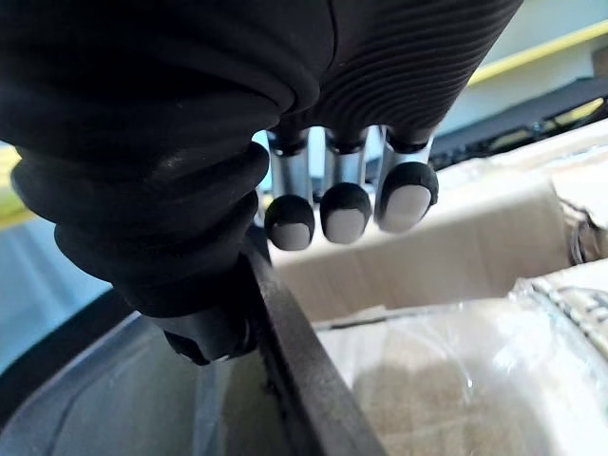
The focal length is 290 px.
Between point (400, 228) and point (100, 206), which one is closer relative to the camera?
point (100, 206)

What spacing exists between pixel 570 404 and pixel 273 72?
11.9cm

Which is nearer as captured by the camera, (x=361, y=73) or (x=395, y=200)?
(x=361, y=73)

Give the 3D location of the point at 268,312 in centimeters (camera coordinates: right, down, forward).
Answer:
(-0.7, 1.7, 6.6)

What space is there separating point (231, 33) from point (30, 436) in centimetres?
18.7

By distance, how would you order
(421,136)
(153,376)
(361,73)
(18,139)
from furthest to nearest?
(153,376), (421,136), (361,73), (18,139)

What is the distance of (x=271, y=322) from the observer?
0.215 ft

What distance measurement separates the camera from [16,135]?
0.042 meters

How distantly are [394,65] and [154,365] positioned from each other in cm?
16.4

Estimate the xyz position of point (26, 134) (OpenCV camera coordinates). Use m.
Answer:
(-0.040, -0.016, 0.042)

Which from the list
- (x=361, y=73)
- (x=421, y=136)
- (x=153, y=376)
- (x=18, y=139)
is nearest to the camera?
(x=18, y=139)

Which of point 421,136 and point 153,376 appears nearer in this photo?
point 421,136

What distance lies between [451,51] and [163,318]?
0.282ft

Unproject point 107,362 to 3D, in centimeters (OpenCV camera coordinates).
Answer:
(-9.8, 6.4, 14.9)

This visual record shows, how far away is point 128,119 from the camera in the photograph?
0.042 metres

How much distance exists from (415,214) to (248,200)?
0.234ft

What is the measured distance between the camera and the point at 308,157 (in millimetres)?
117

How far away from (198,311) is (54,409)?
0.433 feet

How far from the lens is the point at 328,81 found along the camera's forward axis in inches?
2.69

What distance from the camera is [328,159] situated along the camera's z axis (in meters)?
0.114

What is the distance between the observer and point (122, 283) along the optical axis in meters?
0.062

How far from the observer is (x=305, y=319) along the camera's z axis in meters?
0.068

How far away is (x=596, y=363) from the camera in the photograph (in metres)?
0.085
